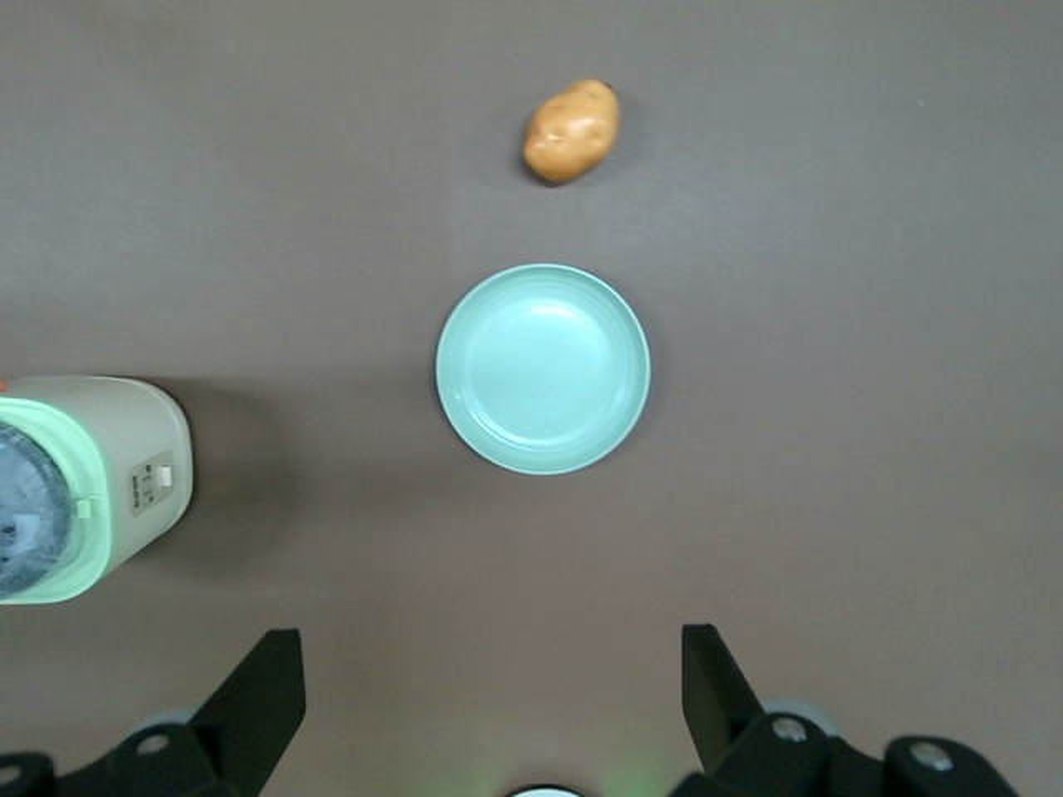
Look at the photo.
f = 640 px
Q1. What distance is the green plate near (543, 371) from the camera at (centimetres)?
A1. 61.4

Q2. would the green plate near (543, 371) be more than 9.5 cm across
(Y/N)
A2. Y

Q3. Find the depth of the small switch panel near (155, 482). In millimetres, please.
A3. 548

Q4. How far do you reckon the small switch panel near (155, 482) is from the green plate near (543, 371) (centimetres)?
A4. 35.6

